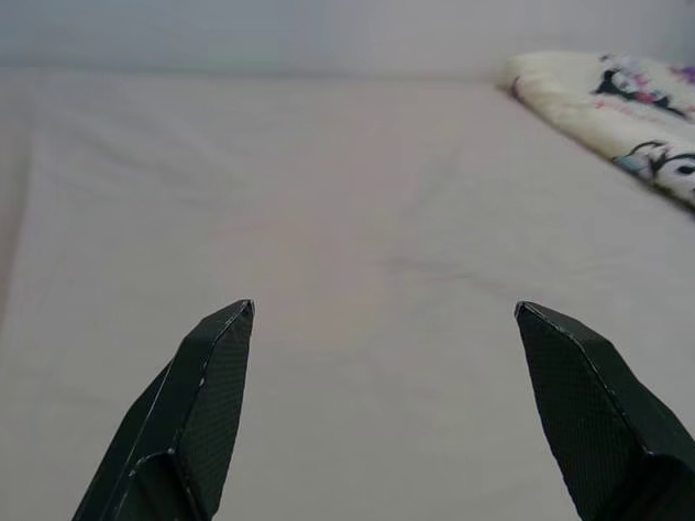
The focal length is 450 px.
How far does the surface at x=180, y=413 lie from the point of view of this shot (centimeters)? No need to be exact. Answer in a sentence.
The depth of the surface at x=180, y=413 is 7 cm.

How far away from the viewer does the surface at x=89, y=203 sit (centimeters)? No need to be exact. Answer in a sentence.
The camera is separated from the surface at x=89, y=203 by 48 cm.

Is distance camera to the surface at x=122, y=459 smaller than 10 cm? Reply YES or NO.
YES

please estimate depth for the surface at x=533, y=276
[centimeters] No need to be exact. Answer in a sentence.
The depth of the surface at x=533, y=276 is 49 cm.

Does the surface at x=310, y=77 appear closer to the camera than the surface at x=230, y=396 in this picture? Reply YES or NO.
NO

Estimate depth: the surface at x=379, y=372. [centimeters] No need to be exact. Answer in a sentence.
The depth of the surface at x=379, y=372 is 35 cm.

